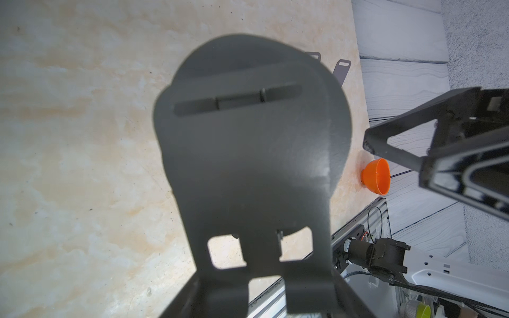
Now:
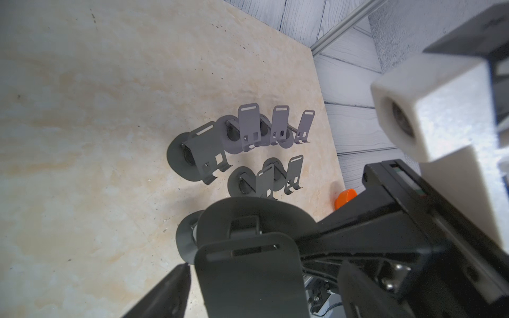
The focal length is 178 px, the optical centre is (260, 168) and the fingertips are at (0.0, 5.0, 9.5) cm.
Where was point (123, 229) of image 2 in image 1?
[141, 184]
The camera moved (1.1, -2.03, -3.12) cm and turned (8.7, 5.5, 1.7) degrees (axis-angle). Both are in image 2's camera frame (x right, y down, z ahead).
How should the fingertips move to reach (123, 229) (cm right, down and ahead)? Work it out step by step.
In image 1: (141, 184)
Lens distortion: small, but non-square pixels can throw off triangulation
Depth ≈ 24.6 cm
Right of the camera ≈ -18.9 cm
Down from the camera ≈ 7.9 cm
Offset = (right, down, depth) - fingertips = (-18.9, 7.9, 24.6) - (0.0, 5.0, 9.5) = (-18.9, 2.9, 15.1) cm
Between the fingers? no
